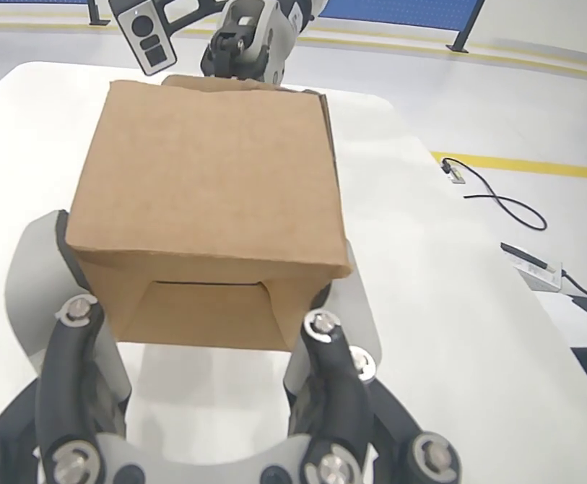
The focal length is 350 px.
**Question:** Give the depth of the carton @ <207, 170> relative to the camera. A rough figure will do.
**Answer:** 0.11 metres

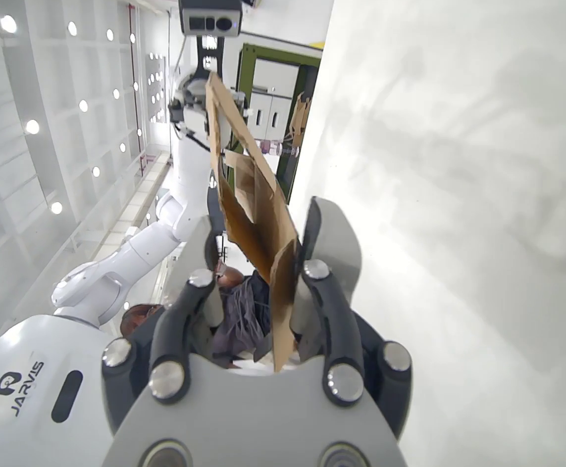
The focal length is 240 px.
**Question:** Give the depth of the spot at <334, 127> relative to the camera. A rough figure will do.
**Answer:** 0.48 metres

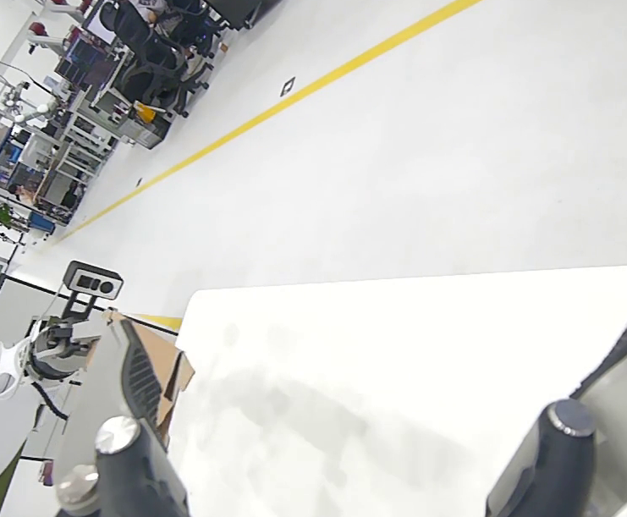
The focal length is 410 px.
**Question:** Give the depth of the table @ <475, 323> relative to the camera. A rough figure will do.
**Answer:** 0.37 metres

